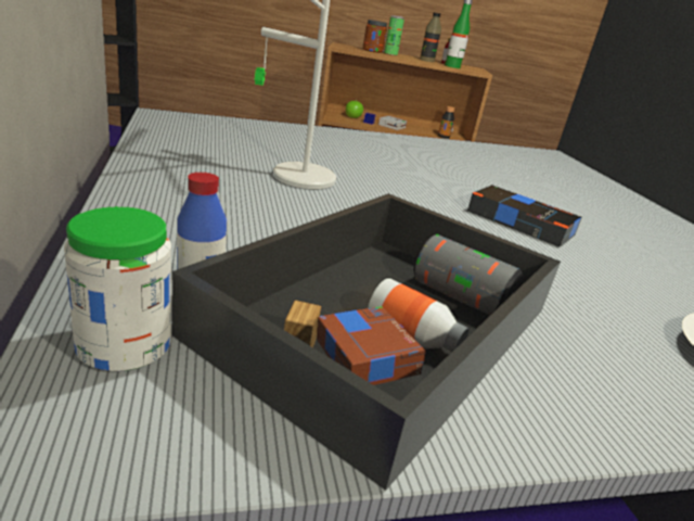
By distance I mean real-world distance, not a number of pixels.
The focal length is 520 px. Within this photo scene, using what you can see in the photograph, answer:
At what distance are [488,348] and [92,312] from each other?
0.356 m

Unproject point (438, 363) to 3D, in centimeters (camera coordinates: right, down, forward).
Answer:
(9.6, 10.7, 54.7)

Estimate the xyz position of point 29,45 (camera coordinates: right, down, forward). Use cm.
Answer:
(-43.2, -29.3, 71.1)

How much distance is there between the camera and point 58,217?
0.873m

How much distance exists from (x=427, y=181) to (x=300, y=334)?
0.676 meters

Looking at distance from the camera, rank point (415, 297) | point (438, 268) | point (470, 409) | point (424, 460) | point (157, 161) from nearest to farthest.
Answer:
point (424, 460), point (470, 409), point (415, 297), point (438, 268), point (157, 161)

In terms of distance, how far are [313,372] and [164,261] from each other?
0.529 feet

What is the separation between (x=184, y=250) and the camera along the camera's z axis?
526 millimetres

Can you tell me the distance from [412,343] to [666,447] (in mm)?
267

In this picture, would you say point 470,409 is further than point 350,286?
No

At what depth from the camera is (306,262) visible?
2.119 feet

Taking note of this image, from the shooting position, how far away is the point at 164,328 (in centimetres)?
47.7

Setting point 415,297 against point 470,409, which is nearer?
point 470,409

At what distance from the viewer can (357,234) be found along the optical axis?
28.46 inches

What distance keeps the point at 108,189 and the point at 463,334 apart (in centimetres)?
59.3

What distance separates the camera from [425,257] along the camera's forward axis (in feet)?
2.152

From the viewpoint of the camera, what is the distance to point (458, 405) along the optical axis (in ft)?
1.611

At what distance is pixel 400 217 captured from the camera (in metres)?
0.760

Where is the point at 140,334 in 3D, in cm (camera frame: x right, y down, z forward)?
(-18.0, 6.5, 45.4)

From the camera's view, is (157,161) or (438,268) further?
(157,161)

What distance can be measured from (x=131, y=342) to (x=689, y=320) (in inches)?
26.53

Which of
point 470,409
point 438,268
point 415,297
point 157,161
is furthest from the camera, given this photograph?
point 157,161

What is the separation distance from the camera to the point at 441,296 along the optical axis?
672 mm
